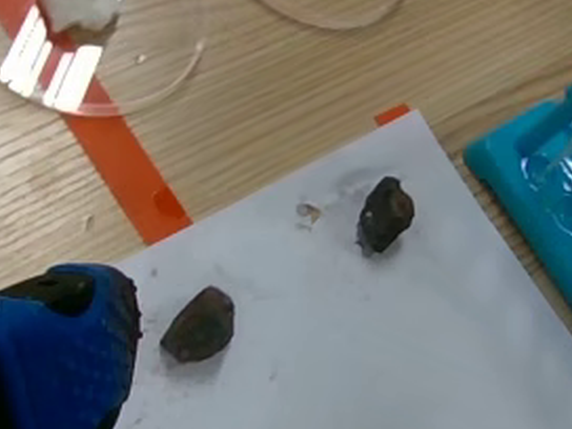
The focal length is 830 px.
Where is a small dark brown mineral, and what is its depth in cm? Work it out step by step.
Position in the image: (200, 331)
Endpoints: (173, 358), (229, 302)
Apparent size = √((229 - 173)² + (358 - 302)²) = 79 px
Physical size ≈ 2.7 cm
Depth = focal length · physical size / apparent size = 830 · 2.7 / 79 = 28.4 cm
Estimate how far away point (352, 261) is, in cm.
32.8
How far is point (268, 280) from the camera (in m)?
0.310
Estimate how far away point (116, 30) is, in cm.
31.9
